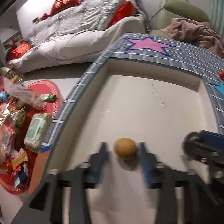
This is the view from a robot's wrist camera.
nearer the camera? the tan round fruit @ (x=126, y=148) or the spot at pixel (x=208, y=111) It's the tan round fruit @ (x=126, y=148).
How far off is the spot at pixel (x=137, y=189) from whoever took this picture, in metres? Close to 0.096m.
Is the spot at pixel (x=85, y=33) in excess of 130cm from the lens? no
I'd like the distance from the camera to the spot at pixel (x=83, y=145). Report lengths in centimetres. The spot at pixel (x=83, y=145) sits about 13.6cm away.
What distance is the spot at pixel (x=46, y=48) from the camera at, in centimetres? Depth: 100.7cm.
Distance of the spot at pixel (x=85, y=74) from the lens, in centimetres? About 22.4cm from the camera.
